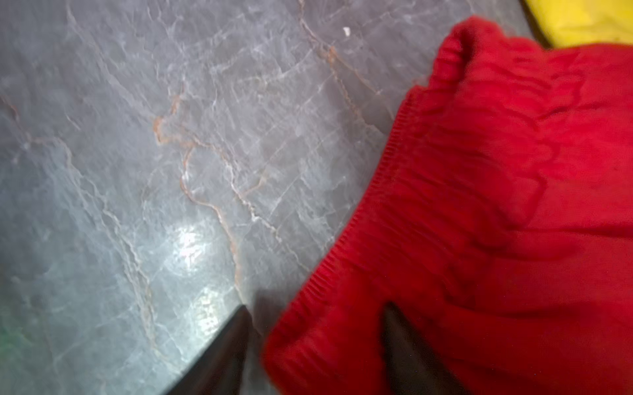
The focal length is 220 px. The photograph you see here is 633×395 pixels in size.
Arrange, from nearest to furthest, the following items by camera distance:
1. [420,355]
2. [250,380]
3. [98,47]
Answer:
[420,355] → [250,380] → [98,47]

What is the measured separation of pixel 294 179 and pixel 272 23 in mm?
90

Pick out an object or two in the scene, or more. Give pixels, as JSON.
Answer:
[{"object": "red waistband", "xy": [394, 205]}]

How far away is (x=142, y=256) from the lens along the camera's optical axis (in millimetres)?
104

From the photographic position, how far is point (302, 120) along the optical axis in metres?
0.122

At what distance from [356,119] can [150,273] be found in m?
0.125

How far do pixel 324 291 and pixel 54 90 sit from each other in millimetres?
168

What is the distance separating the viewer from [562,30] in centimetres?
12.7

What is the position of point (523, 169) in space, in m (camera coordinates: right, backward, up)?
(0.096, -0.101, 0.010)

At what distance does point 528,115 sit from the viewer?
10.7cm

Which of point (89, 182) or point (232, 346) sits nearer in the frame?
point (232, 346)

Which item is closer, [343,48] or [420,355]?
[420,355]

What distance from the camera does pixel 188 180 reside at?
11.2 cm

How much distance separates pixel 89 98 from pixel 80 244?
7.0 cm

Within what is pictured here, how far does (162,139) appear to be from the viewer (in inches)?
4.51

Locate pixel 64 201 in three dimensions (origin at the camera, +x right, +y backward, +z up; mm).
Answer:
(-118, -106, -4)

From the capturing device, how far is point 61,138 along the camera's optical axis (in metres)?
0.111

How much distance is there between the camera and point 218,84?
0.400ft
